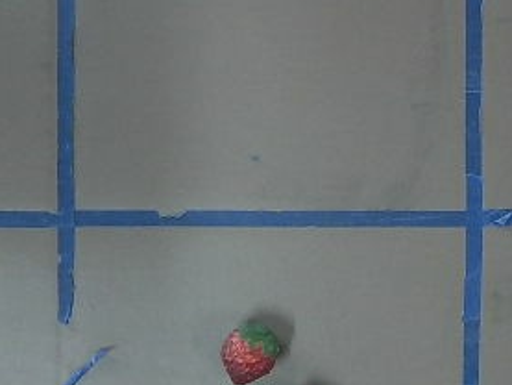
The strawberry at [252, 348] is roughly 3 centimeters across.
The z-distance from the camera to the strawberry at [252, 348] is 49 centimeters.
